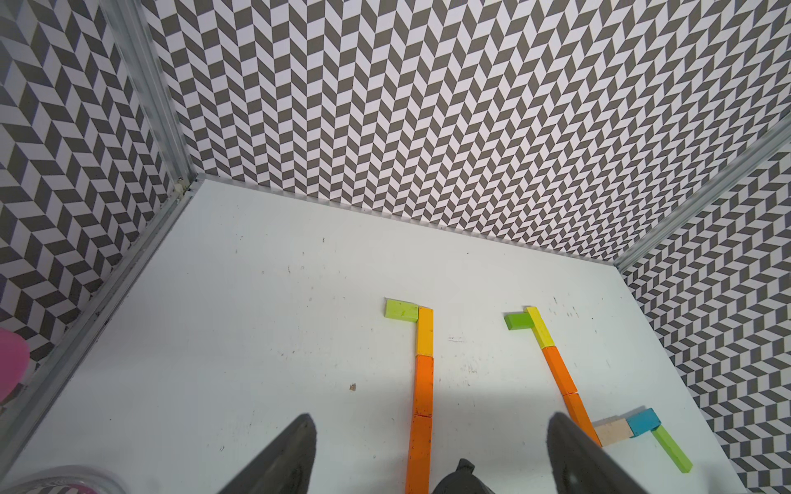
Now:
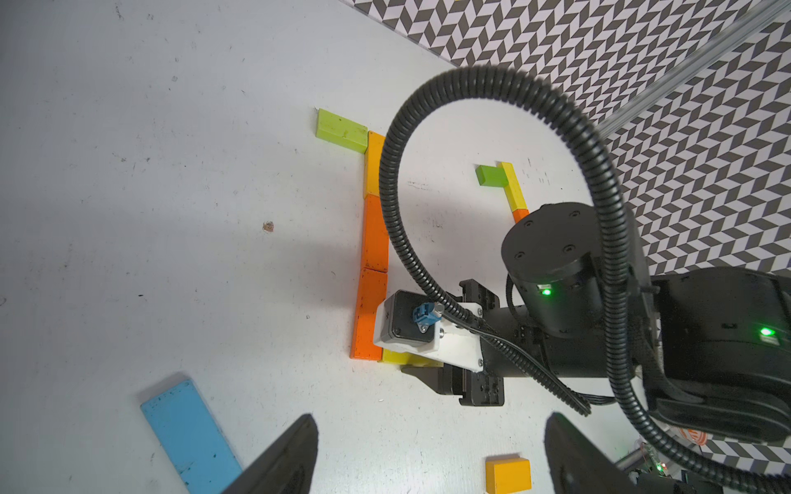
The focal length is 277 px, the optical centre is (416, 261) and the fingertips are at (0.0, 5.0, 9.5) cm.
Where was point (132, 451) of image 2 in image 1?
out of view
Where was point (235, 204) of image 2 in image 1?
[335, 373]
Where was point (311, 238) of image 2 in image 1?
[379, 393]
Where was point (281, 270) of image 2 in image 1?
[359, 419]
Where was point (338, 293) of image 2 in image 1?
[395, 436]
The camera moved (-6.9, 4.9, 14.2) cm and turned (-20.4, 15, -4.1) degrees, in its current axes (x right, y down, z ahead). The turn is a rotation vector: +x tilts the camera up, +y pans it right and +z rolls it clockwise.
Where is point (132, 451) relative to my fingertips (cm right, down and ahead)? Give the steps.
Match in image 1: out of view, so can't triangulate
Estimated depth: about 18.8 cm
Right of the camera: about -19.5 cm
Down from the camera: about 12.1 cm
Offset = (right, down, depth) - fingertips = (-19.5, 12.1, 18.8) - (0.0, 5.0, 9.5) = (-19.5, 7.1, 9.3) cm
If I closed now, would that point be between the fingertips? no
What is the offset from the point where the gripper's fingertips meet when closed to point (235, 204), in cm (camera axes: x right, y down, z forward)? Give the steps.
Match in image 1: (335, 373)
Lens distortion: small, but non-square pixels can throw off triangulation
Estimated depth: about 26.6 cm
Right of the camera: about -17.5 cm
Down from the camera: about -5.2 cm
Offset = (right, down, depth) - fingertips = (-17.5, -5.2, 26.6) - (0.0, 5.0, 9.5) = (-17.5, -10.2, 17.1) cm
If I closed now, would that point be between the fingertips? no
